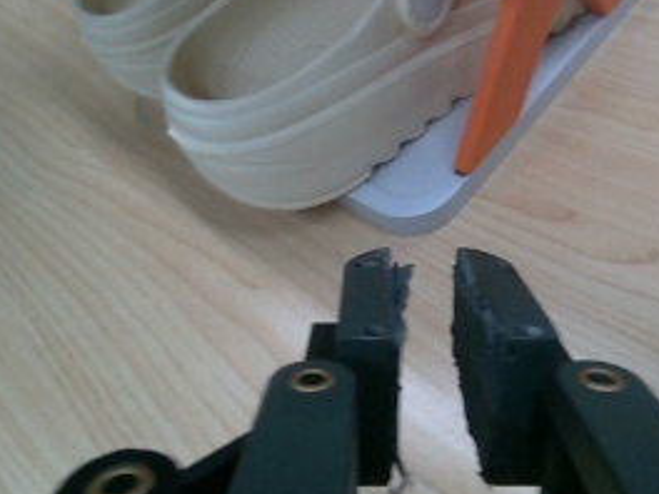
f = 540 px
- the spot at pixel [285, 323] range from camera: 8.4 in
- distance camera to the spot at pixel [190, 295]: 9.2 in
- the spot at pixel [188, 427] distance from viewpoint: 7.9 in
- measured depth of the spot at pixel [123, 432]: 8.2 in
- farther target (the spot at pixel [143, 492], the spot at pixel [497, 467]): the spot at pixel [497, 467]
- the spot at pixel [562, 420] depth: 2.6 in
